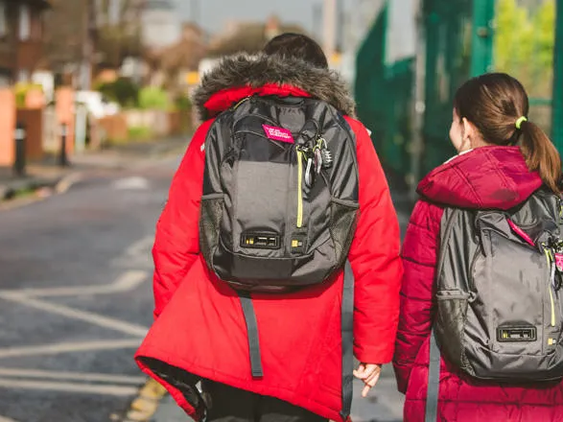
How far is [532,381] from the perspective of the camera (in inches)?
124

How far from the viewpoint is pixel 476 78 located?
334 cm

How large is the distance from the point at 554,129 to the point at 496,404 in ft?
13.1

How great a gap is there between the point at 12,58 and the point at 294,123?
138 feet

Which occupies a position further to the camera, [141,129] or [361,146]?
[141,129]

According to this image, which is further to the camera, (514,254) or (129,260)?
(129,260)

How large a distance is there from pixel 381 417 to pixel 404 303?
7.90ft

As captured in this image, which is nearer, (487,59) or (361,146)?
(361,146)

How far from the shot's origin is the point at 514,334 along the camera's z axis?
3.06 m

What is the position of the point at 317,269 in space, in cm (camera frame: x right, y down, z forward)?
(10, 16, 308)

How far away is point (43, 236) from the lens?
1280cm

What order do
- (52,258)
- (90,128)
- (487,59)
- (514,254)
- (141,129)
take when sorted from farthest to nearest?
1. (141,129)
2. (90,128)
3. (52,258)
4. (487,59)
5. (514,254)

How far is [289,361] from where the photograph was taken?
127 inches

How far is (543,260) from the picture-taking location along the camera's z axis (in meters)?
3.06

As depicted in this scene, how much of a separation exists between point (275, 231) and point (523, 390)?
862mm

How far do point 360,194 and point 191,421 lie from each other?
2.54 metres

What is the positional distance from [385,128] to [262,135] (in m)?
16.2

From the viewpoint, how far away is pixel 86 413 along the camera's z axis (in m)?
5.64

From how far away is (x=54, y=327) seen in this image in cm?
774

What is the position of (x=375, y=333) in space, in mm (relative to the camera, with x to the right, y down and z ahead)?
(275, 358, 3279)

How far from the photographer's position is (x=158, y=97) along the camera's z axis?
5140cm

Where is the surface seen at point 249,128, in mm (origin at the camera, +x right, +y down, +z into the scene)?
(-88, -231, 3108)

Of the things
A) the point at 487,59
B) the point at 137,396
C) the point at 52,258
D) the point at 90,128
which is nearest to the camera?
the point at 137,396
